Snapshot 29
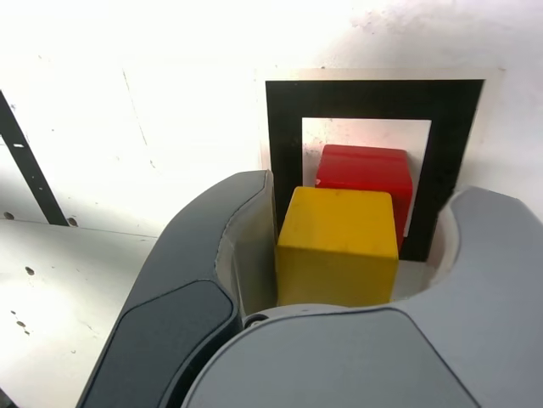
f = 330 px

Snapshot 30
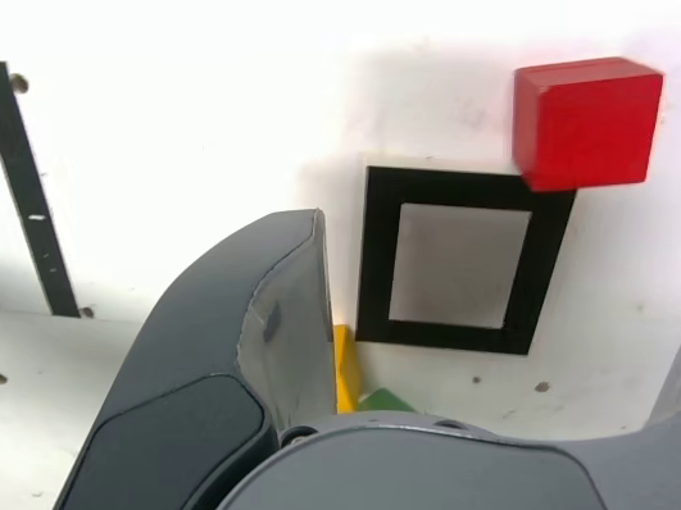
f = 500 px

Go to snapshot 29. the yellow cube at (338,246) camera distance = 11.0 cm
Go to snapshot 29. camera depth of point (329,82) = 15.6 cm
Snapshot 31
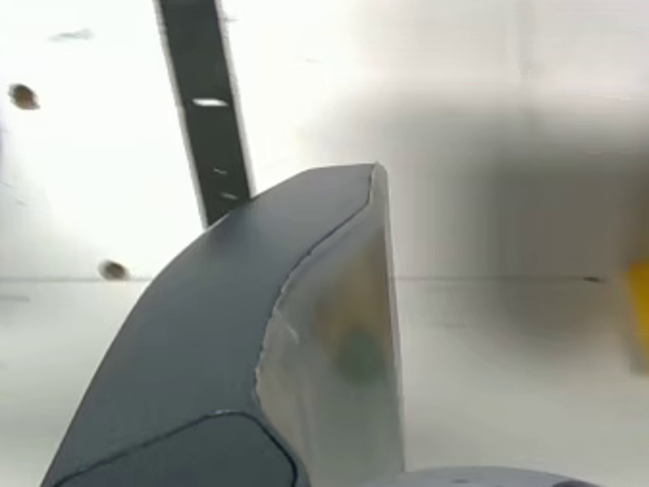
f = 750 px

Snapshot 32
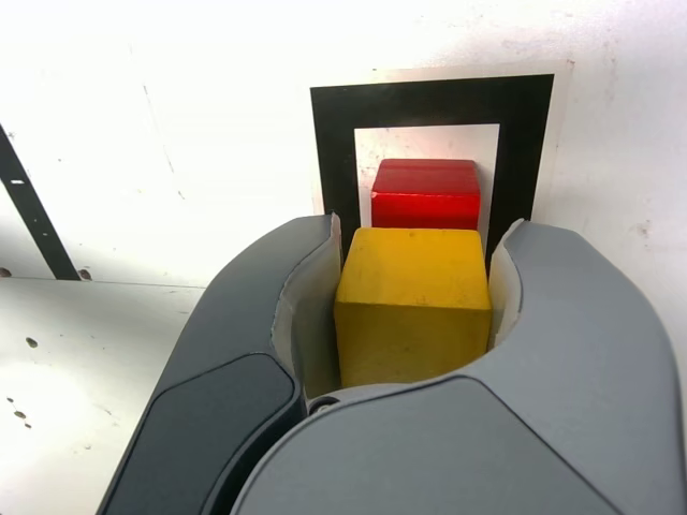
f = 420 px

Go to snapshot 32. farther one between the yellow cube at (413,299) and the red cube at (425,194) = the red cube
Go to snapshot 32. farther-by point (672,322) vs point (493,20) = 5.3 cm
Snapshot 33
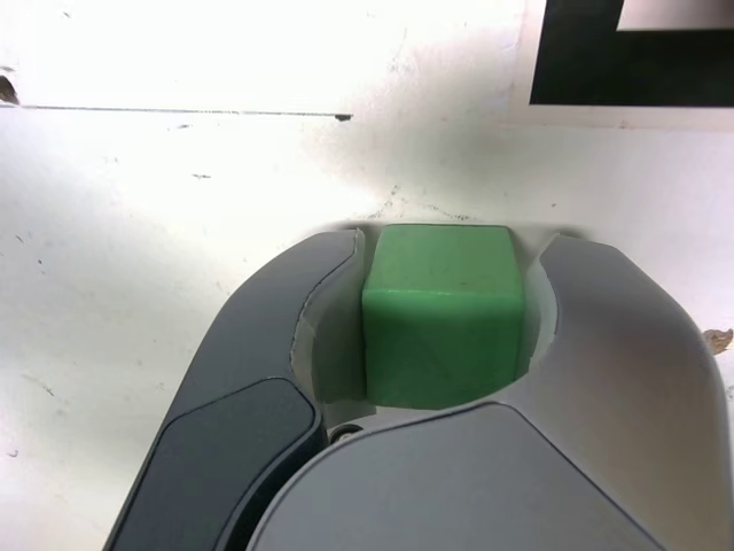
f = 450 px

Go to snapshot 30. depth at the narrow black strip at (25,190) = 25.9 cm
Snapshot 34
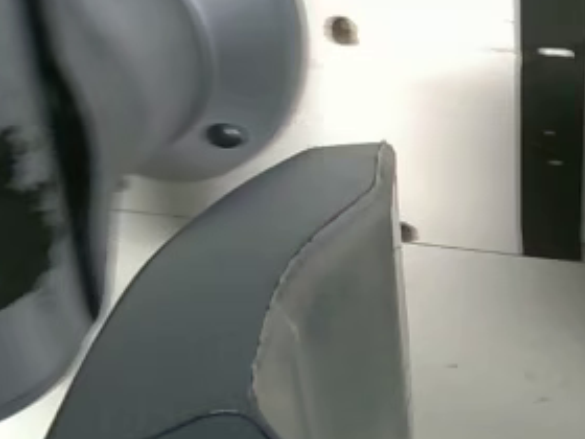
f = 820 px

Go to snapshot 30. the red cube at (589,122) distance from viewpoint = 18.2 cm
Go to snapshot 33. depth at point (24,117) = 14.7 cm
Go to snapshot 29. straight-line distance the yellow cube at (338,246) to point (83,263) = 25.6 cm
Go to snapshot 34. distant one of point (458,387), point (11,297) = point (458,387)
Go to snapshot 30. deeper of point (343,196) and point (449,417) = point (449,417)
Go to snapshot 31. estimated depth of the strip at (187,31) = 23.4 cm
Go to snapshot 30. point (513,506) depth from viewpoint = 5.3 cm
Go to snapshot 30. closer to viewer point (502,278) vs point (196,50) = point (196,50)
